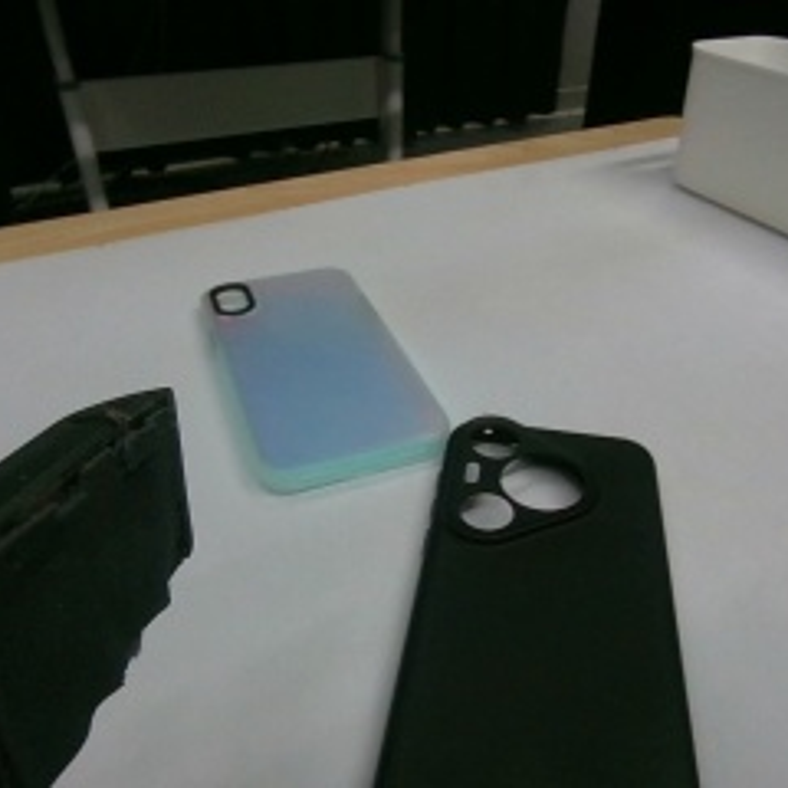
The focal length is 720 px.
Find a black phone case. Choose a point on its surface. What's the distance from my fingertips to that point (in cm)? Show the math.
Where the fingertips would meet: at (533, 407), depth ~ 11.2 cm
Black phone case: at (546, 625), depth ~ 20.1 cm
Ahead = object depth - fingertip depth = 20.1 - 11.2 = 8.9 cm
Right of the fingertips ~ 1.2 cm
Down from the fingertips ~ 6.3 cm
Distance = sqrt(ahead**2 + right**2 + down**2) = sqrt(8.9**2 + 1.2**2 + 6.3**2) = 11.0 cm
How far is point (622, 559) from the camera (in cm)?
22.2
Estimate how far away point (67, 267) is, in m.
0.373
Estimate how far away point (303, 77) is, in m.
1.713
